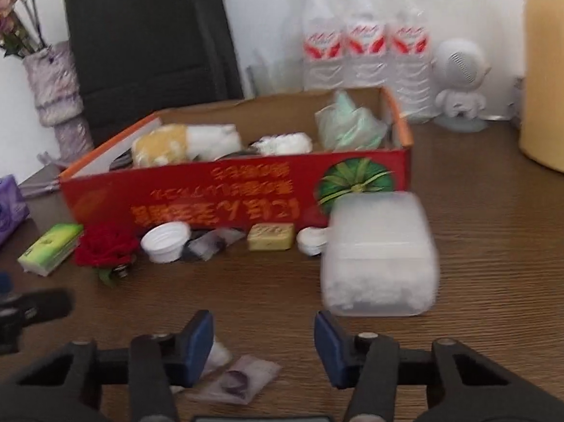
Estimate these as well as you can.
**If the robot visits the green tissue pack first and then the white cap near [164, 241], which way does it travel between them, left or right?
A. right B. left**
A

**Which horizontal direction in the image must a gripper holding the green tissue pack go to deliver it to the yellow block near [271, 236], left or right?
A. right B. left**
A

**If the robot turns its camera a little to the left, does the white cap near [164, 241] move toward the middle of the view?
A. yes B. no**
A

